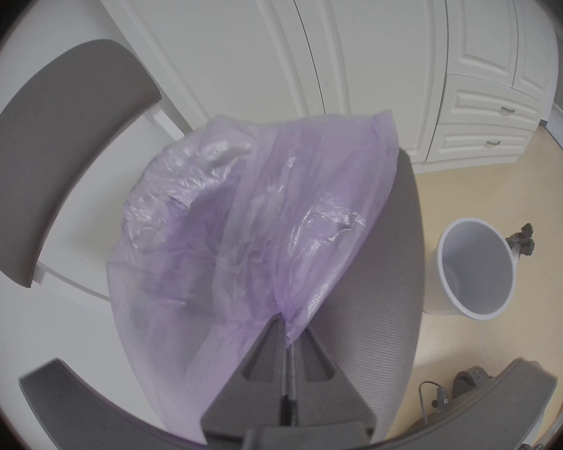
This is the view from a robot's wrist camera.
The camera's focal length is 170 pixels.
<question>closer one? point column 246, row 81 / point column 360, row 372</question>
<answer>point column 360, row 372</answer>
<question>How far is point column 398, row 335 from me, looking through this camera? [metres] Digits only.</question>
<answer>0.087</answer>
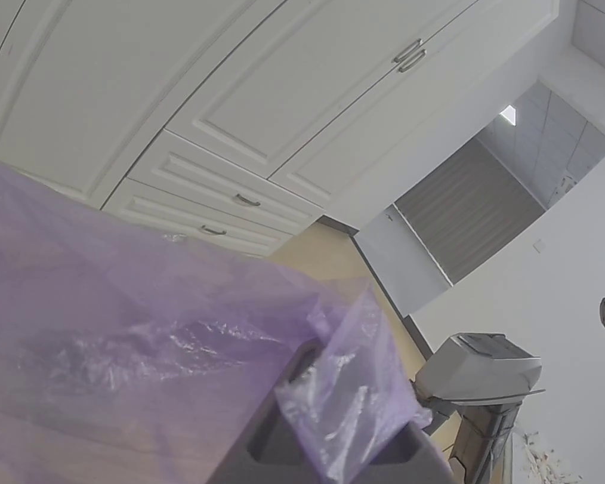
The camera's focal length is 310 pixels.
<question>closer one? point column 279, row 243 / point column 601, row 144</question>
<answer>point column 279, row 243</answer>
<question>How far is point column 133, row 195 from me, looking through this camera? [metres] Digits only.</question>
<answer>0.828</answer>
